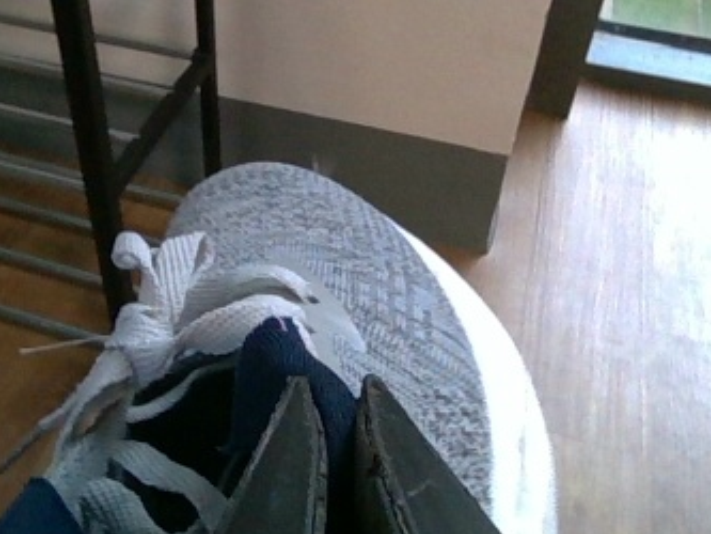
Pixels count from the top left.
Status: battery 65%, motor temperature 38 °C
what is distance of the surface at (267, 434) to the camera
(Unit: mm) Return JSON.
Answer:
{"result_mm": 87}
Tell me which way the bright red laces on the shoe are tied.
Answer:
The laces on the shoe are white, not bright red.
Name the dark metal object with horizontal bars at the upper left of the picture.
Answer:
A metal rack
If you measured from the camera, how much farther would the surface at (515, 97) be than the surface at (398, 349)? (Unit: mm) Return JSON.
Answer:
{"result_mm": 600}
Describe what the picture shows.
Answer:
A gripper reaches into a grey sneaker with white laces and a dark blue lining, with a metal rack, a wall and a wooden floor around it.
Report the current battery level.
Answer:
65%
